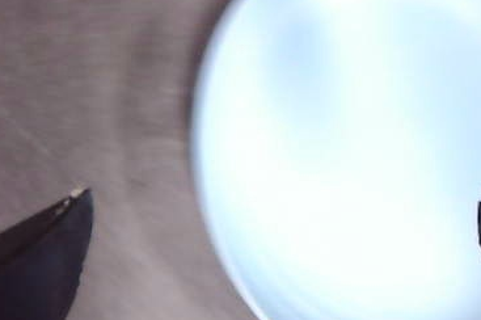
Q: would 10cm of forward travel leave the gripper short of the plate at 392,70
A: yes
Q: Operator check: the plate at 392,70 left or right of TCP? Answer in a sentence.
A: To center on the plate at 392,70, the arm must translate right.
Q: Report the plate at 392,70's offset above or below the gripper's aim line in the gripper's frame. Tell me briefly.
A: Go 2.2cm down.
